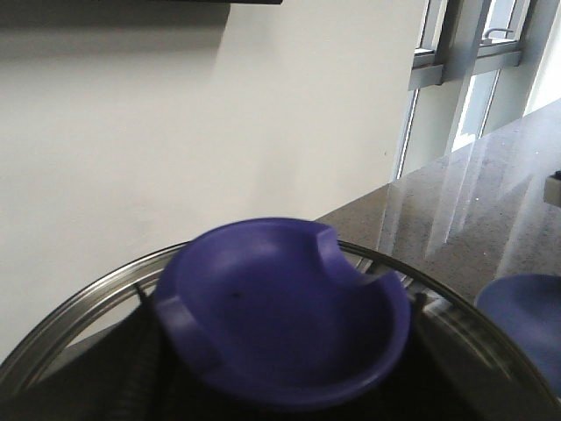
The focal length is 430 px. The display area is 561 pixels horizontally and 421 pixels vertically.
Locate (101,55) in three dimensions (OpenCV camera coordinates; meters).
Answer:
(-0.136, -0.104, 0.331)

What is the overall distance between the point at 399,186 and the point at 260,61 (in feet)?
1.364

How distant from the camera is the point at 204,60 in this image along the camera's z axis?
0.402 meters

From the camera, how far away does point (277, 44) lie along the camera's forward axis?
46.2 cm

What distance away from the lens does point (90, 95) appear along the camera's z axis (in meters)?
0.336

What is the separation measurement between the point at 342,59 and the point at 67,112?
0.347 meters

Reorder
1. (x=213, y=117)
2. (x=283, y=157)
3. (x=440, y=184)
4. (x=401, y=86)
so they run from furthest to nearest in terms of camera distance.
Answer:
1. (x=440, y=184)
2. (x=401, y=86)
3. (x=283, y=157)
4. (x=213, y=117)

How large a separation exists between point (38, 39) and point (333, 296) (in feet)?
0.936

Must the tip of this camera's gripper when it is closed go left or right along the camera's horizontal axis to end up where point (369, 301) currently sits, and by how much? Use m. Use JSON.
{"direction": "right", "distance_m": 0.023}

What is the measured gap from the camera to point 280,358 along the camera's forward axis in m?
0.105

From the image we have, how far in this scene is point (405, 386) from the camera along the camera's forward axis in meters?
0.097

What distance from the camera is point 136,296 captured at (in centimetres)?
15.8

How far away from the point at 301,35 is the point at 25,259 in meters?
0.350

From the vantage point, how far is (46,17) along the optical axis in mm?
295

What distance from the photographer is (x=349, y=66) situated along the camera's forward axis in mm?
571

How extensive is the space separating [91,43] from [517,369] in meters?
0.336

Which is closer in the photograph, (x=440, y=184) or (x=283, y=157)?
(x=283, y=157)

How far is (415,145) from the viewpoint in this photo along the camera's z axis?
5.407 ft

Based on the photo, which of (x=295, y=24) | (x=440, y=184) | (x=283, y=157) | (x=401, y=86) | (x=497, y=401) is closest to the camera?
(x=497, y=401)

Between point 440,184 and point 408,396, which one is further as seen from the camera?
point 440,184

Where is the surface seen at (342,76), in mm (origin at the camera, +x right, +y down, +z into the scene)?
(80, -153, 569)

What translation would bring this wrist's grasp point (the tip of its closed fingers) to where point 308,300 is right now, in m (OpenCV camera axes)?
(0.008, -0.004, 0.001)

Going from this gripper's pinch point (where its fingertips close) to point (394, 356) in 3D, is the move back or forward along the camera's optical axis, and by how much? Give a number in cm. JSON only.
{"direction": "back", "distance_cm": 2.2}

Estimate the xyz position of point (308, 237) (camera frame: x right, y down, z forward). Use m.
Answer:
(0.008, 0.013, 0.128)

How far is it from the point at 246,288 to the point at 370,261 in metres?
0.098

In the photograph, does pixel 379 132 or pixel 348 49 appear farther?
pixel 379 132

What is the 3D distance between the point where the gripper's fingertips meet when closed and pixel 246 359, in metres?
0.017
